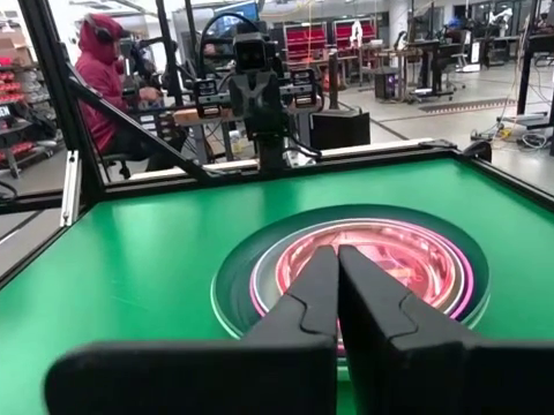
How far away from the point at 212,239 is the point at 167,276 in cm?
9.5

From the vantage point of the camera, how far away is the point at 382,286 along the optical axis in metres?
0.078

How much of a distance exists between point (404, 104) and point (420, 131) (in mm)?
1344

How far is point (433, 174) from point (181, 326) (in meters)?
0.503

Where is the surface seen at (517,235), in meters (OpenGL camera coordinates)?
(0.283, -0.033, -0.426)

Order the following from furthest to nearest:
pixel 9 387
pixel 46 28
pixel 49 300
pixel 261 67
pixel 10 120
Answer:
pixel 10 120 > pixel 46 28 > pixel 261 67 > pixel 49 300 > pixel 9 387

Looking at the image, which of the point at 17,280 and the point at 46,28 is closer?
the point at 17,280

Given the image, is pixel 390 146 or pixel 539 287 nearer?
pixel 539 287

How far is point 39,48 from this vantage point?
64.9 cm

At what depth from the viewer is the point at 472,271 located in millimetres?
294

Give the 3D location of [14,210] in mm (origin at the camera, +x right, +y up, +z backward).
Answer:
(-504, -6, -740)

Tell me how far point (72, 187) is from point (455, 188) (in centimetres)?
65.5

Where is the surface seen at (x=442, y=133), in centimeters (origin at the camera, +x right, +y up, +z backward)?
(170.1, 76.4, -377.4)

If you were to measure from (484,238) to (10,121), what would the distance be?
1100mm

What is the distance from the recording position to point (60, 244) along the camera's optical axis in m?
0.562

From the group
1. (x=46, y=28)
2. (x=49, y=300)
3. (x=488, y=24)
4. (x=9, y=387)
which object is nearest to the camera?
(x=9, y=387)

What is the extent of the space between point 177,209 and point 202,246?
163 millimetres

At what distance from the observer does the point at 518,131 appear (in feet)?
12.017

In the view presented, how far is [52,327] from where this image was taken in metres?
0.375

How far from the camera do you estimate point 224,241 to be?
1.662 feet

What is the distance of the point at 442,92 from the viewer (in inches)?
199.17

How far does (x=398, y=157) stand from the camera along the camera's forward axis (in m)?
0.741

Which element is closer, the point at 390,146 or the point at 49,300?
the point at 49,300
